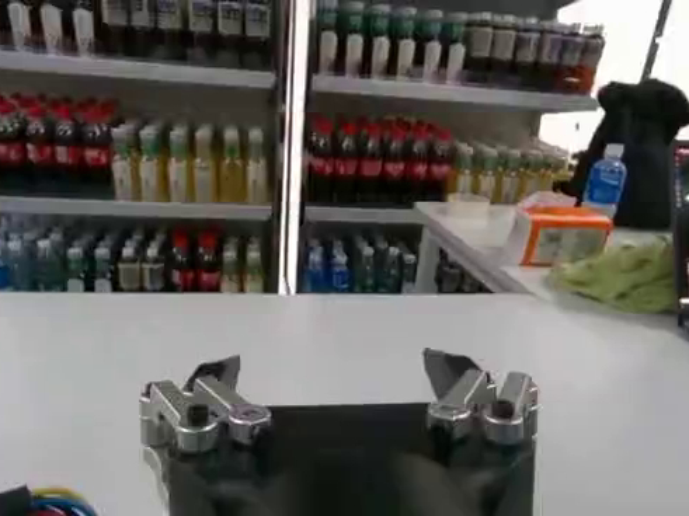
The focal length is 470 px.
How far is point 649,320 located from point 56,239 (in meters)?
1.410

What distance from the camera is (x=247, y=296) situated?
60.0 centimetres

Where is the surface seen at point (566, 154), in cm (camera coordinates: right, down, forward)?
(70.0, -32.6, 150.0)

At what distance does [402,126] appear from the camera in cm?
142.2

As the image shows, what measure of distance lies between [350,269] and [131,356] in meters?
1.031

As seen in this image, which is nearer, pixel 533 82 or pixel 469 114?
pixel 533 82

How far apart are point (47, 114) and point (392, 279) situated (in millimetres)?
1076

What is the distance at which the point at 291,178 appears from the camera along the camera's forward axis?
46.46 inches

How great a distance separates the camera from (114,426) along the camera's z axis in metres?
0.355

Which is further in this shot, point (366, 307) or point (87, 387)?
point (366, 307)

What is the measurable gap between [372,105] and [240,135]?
0.502 meters

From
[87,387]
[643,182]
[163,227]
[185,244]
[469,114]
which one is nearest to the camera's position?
[87,387]

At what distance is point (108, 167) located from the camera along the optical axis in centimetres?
123.8

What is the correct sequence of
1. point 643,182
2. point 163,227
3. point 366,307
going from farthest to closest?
point 163,227 > point 643,182 > point 366,307

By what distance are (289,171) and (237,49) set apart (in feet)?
1.244

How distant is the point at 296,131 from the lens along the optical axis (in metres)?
1.134

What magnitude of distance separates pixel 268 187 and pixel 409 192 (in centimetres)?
41.9

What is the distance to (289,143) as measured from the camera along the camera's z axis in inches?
44.71

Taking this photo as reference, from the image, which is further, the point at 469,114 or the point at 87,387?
the point at 469,114

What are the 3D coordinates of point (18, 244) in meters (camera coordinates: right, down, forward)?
(-0.900, -0.037, 1.235)

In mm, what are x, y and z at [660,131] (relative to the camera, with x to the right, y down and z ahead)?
(800, -322, 1210)

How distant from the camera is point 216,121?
156.7 centimetres

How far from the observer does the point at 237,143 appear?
1.273m
